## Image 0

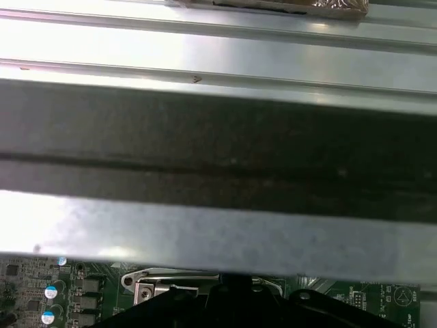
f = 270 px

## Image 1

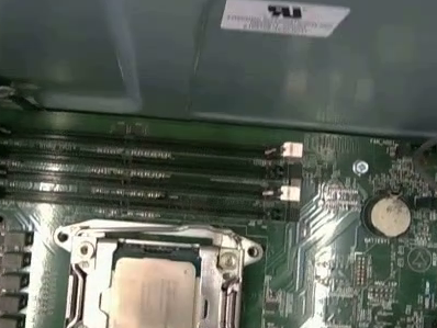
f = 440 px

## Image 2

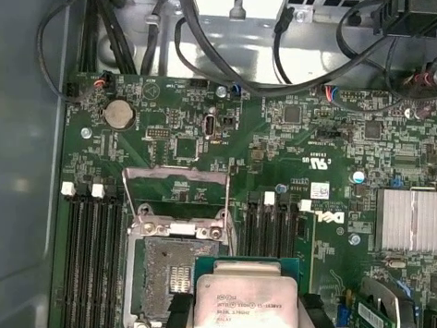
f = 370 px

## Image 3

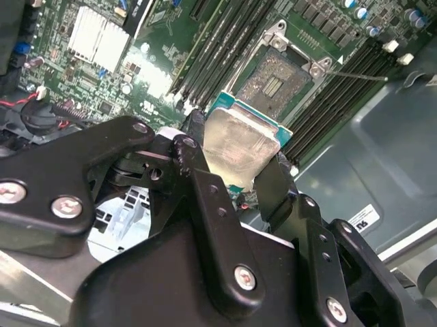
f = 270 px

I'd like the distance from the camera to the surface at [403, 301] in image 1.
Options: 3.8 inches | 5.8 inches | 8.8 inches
8.8 inches
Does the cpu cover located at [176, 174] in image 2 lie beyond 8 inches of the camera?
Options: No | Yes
Yes
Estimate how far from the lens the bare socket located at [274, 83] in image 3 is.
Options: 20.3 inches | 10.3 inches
10.3 inches
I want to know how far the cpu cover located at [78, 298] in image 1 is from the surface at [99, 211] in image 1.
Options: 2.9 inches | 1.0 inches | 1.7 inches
1.7 inches
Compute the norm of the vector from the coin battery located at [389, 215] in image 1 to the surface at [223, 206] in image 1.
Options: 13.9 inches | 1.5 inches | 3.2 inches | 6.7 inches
3.2 inches
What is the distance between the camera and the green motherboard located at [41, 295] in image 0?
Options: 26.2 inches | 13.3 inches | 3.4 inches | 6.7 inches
6.7 inches
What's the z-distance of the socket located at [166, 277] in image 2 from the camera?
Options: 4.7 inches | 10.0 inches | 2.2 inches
10.0 inches
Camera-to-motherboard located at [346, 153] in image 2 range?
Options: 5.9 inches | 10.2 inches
10.2 inches
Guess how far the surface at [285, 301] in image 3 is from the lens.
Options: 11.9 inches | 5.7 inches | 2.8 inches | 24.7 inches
2.8 inches
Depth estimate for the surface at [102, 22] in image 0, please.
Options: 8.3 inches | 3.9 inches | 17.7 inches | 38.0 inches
8.3 inches
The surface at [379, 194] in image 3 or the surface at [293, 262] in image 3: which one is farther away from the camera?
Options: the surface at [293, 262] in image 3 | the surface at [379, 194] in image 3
the surface at [379, 194] in image 3
